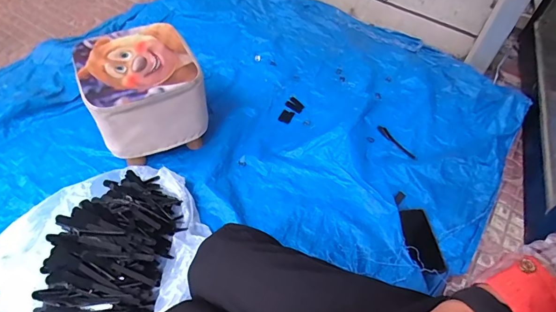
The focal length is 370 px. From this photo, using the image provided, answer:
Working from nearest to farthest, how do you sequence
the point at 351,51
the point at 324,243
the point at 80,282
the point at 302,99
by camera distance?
the point at 80,282
the point at 324,243
the point at 302,99
the point at 351,51

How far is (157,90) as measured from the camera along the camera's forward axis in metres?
0.789

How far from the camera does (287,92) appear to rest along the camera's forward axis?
1.167 m

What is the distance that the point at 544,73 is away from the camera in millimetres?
1293

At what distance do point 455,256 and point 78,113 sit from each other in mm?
1099

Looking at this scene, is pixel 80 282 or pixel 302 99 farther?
pixel 302 99

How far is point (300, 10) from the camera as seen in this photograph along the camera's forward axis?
138.1 centimetres

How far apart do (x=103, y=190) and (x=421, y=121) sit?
925 mm

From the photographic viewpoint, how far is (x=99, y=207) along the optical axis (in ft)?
2.478

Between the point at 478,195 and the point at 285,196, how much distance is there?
1.685ft

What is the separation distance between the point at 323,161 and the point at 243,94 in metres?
0.343

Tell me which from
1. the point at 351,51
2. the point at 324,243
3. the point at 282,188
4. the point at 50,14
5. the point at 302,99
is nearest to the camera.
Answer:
the point at 324,243

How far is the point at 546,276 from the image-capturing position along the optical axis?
29.3cm

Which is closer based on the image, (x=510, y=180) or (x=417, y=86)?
(x=510, y=180)

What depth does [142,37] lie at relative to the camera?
92.4cm

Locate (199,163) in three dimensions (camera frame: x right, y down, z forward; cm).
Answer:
(-20.5, 2.0, 95.7)

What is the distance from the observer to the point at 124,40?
913 mm

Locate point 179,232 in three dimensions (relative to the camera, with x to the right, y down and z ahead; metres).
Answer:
(-0.217, 0.170, 0.806)

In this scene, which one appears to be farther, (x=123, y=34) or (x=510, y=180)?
(x=510, y=180)

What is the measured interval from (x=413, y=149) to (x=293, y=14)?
0.698 metres

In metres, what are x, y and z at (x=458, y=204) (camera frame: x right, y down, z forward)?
(0.468, 0.128, 0.950)

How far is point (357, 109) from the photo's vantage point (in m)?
1.108

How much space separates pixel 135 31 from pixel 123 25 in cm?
42.2
